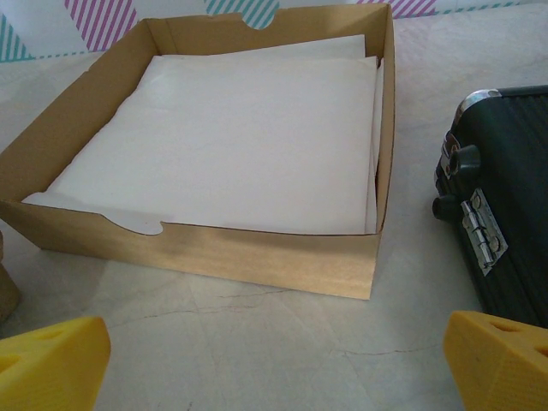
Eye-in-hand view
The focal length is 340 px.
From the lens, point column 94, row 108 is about 25 cm away.
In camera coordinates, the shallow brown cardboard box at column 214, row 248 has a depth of 15 cm.
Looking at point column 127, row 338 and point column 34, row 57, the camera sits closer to point column 127, row 338.
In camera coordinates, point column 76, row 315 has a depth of 18 cm.
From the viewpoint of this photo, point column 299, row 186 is 19 cm away.
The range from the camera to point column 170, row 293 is 18 cm.
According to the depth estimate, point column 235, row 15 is 28 cm from the camera.
